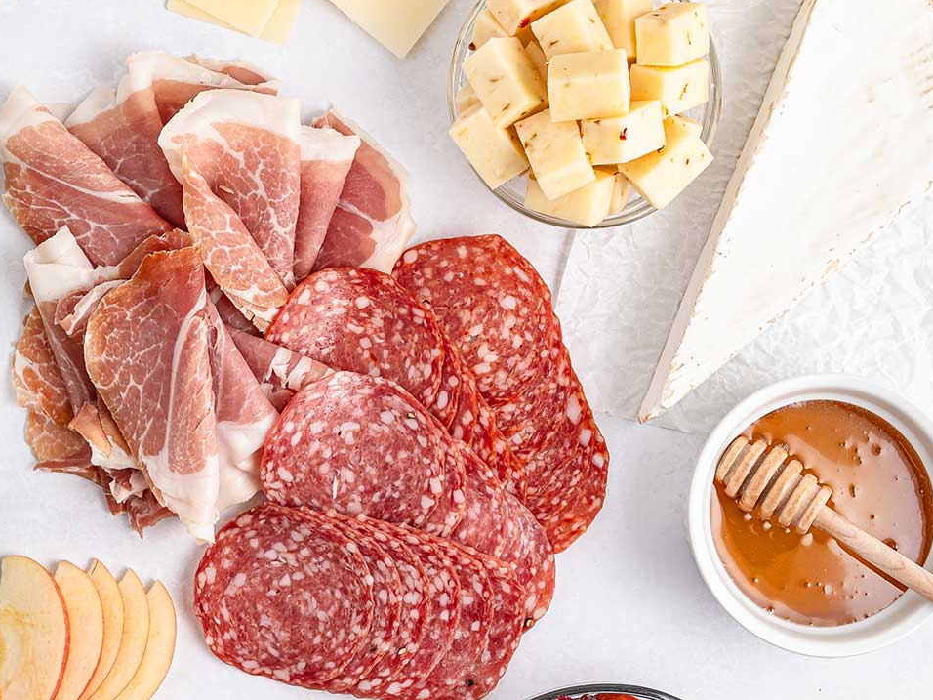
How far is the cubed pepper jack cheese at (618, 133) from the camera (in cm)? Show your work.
Endpoints: (584, 147), (664, 124)
Real size: about 2.8 cm
Size in pixels = sqrt((664 - 584)^2 + (147 - 124)^2) = 83 px
Focal length: about 2550 px
Depth = focal length * real size / size in pixels = 2550 * 2.8 / 83 = 86.0 cm
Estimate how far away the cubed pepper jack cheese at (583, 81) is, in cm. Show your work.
Endpoints: (547, 85), (629, 85)
Real size: about 2.7 cm
Size in pixels = 629 - 547 = 82 px
Depth = focal length * real size / size in pixels = 2550 * 2.7 / 82 = 84.0 cm
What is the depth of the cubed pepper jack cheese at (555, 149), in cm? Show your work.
Endpoints: (541, 111), (571, 192)
Real size: about 2.9 cm
Size in pixels = sqrt((571 - 541)^2 + (192 - 111)^2) = 86 px
Depth = focal length * real size / size in pixels = 2550 * 2.9 / 86 = 86.0 cm
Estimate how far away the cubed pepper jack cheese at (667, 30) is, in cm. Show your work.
Endpoints: (635, 34), (709, 34)
Real size: about 2.5 cm
Size in pixels = 709 - 635 = 74 px
Depth = focal length * real size / size in pixels = 2550 * 2.5 / 74 = 86.1 cm
